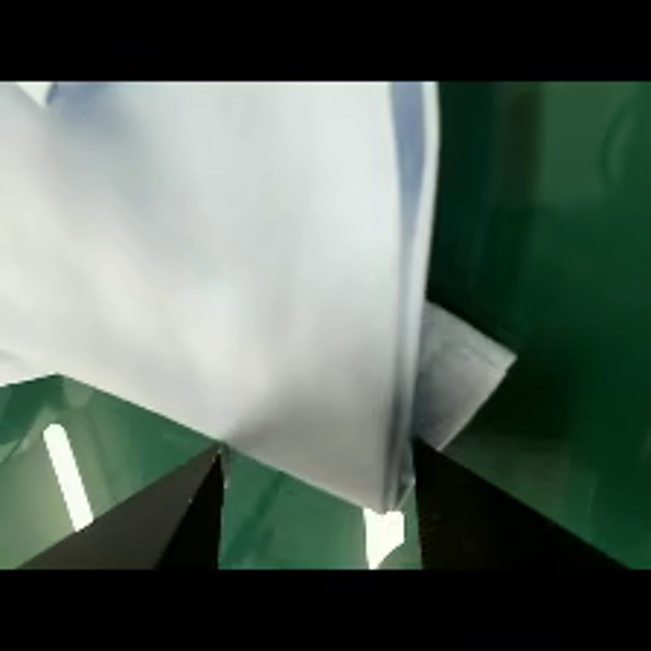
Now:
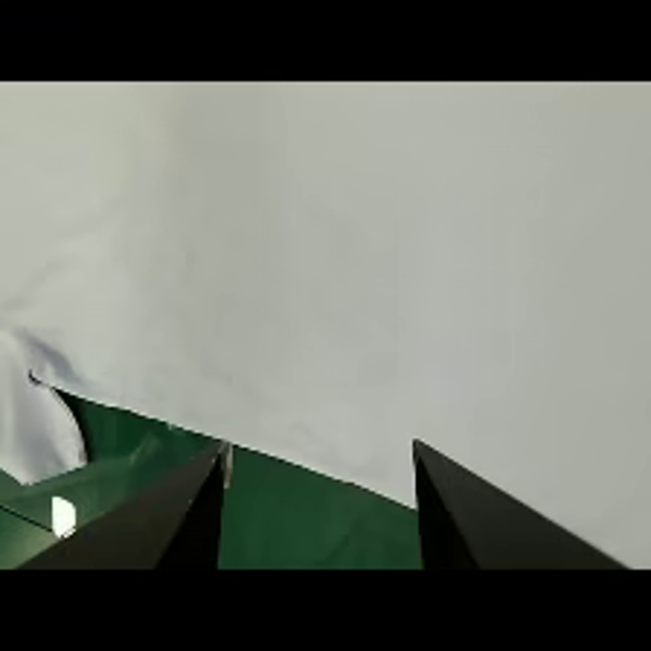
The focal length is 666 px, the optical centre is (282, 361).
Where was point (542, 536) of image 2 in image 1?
on the gripper
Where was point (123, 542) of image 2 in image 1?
on the gripper
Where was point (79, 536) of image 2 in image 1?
on the gripper
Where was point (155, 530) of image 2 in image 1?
on the gripper
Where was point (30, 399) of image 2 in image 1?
out of view
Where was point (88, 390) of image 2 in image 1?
out of view
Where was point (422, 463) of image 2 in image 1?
on the gripper
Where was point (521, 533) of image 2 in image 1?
on the gripper
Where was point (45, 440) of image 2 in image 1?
out of view
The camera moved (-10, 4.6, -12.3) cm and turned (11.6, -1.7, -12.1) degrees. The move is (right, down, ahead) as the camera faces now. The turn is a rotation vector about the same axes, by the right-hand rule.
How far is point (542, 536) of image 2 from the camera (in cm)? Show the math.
Match in image 1: it moves with the camera, so can't triangulate
Depth by eye ~ 11.2 cm
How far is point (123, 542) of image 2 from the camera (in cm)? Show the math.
Match in image 1: it moves with the camera, so can't triangulate
Depth by eye ~ 11.4 cm
